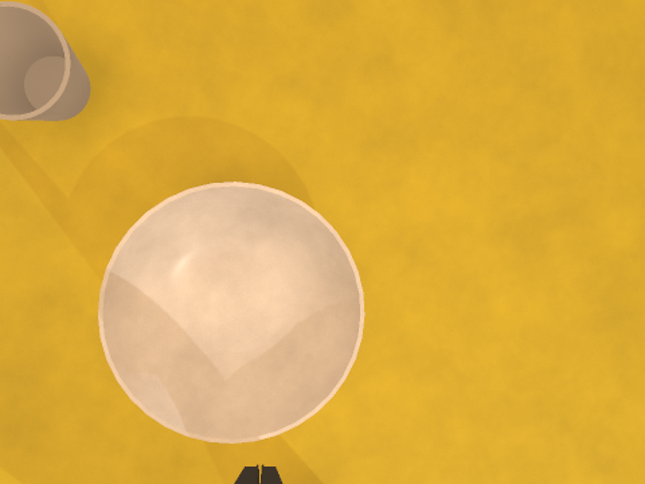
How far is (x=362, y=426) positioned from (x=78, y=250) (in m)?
0.263

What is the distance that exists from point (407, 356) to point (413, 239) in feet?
0.311

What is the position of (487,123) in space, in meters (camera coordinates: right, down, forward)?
(0.130, -0.094, 0.454)

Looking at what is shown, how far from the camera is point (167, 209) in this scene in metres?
0.385

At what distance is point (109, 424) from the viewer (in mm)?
437

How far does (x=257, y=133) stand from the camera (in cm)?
43.4

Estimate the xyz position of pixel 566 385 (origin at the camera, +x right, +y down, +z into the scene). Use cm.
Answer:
(20.3, 11.9, 47.9)

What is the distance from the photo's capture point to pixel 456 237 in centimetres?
45.8

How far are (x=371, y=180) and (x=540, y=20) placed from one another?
0.184m

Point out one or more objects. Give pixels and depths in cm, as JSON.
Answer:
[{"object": "cup", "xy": [18, 65], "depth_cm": 39.4}, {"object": "bowl", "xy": [231, 312], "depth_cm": 43.8}]

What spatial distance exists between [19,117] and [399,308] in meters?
0.302

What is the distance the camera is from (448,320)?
463mm

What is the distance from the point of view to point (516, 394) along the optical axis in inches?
18.69

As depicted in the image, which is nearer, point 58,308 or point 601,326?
point 58,308

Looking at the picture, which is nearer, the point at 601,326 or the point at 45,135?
the point at 45,135

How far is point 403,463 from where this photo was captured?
0.468 metres

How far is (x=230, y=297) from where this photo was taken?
0.437 metres
